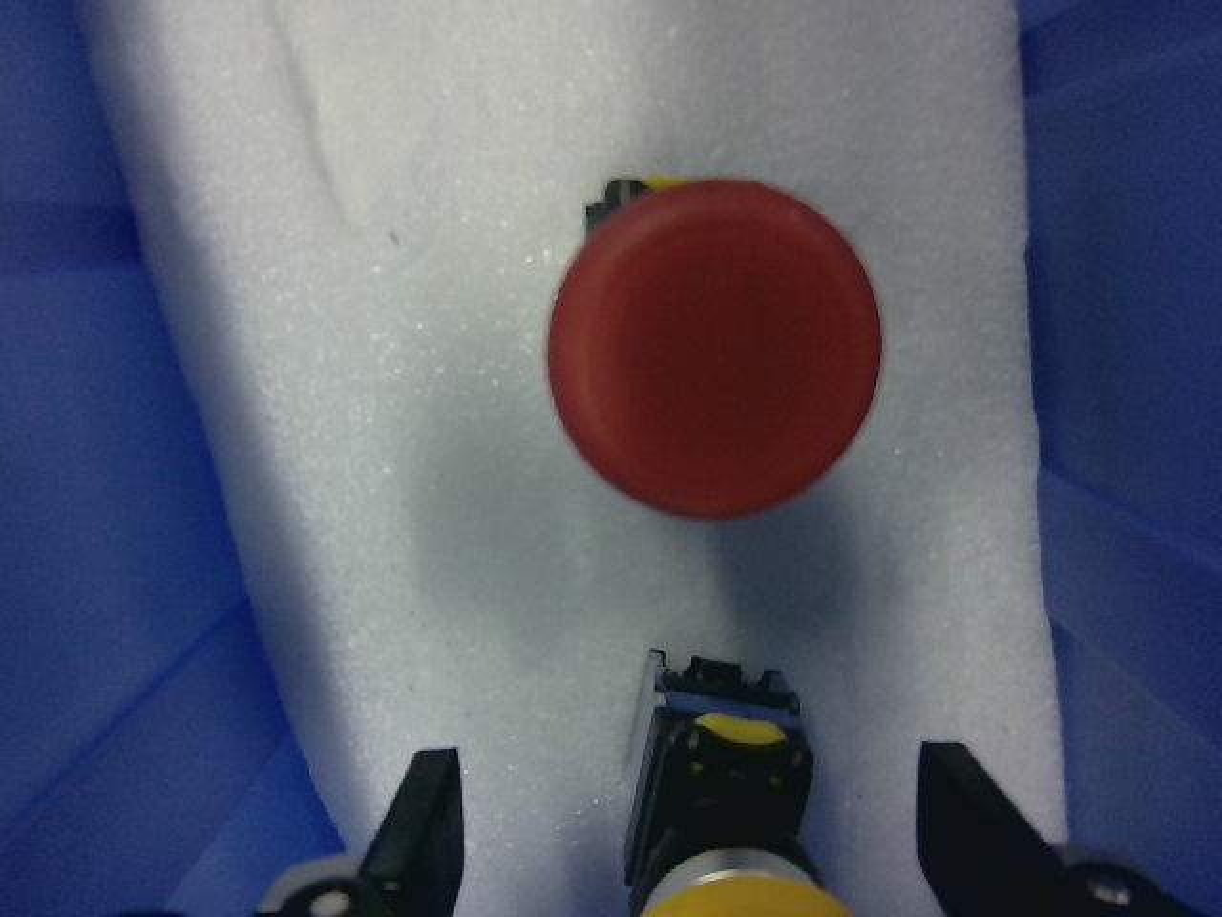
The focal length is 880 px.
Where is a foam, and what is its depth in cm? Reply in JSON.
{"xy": [363, 180], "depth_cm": 16.4}
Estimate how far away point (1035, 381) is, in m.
0.174
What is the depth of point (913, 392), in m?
0.173
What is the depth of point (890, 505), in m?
0.178
